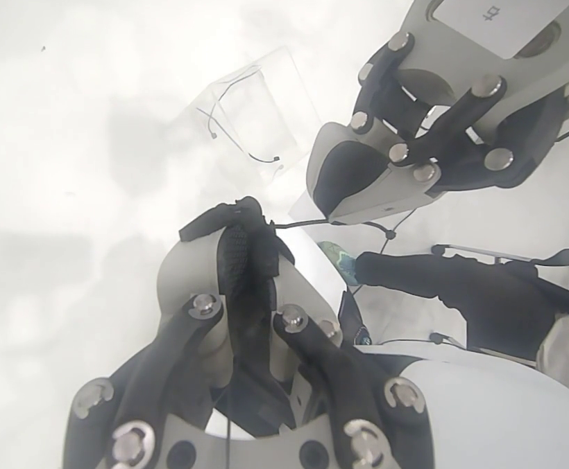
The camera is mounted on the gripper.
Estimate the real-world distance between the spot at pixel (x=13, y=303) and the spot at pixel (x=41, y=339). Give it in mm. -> 32 millimetres
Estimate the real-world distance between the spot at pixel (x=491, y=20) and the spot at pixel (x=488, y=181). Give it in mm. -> 54 millimetres
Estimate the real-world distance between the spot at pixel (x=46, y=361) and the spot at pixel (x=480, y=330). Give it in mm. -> 1191 millimetres
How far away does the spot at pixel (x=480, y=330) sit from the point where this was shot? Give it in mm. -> 1064 millimetres
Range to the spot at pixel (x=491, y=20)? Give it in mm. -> 112 millimetres
